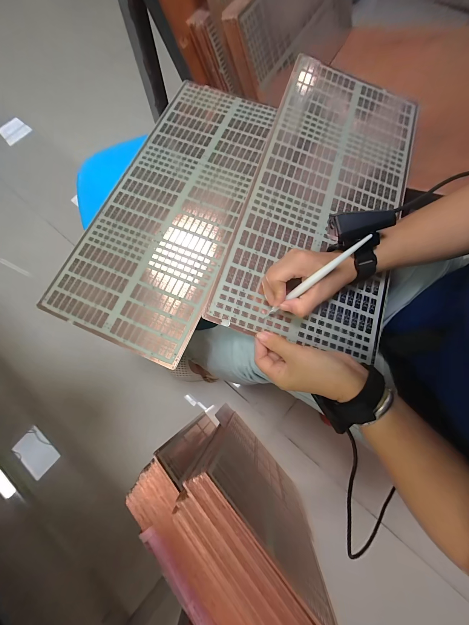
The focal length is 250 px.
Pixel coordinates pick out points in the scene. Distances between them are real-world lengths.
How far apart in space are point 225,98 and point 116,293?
0.439m

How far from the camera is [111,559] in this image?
614mm

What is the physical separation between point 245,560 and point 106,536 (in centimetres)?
57.8

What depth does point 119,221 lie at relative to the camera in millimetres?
424

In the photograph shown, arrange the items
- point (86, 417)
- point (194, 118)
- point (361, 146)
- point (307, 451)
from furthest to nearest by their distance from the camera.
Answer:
point (86, 417) > point (307, 451) > point (194, 118) > point (361, 146)

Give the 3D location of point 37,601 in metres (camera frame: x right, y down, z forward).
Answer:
(-0.434, 0.637, 0.552)

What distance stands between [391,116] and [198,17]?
1.368 feet

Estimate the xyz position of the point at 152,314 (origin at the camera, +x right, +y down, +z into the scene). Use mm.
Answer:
(-124, 3, 378)

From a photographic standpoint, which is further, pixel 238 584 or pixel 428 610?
pixel 428 610

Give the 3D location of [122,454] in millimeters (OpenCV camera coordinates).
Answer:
(-376, 476, 839)

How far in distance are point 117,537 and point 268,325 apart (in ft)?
2.456

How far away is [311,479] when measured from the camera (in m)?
0.718

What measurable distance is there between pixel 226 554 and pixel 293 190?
494mm

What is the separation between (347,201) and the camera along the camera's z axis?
0.398 m

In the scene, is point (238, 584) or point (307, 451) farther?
point (307, 451)

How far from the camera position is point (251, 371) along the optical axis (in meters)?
0.381

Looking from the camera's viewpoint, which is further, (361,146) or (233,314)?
(361,146)

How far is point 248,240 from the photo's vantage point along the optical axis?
0.358 metres

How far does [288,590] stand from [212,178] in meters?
0.585

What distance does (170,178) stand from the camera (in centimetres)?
44.5

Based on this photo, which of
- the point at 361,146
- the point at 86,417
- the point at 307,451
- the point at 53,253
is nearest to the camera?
the point at 361,146

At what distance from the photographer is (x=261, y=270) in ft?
1.147

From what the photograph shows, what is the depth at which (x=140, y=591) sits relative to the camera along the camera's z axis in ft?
1.914
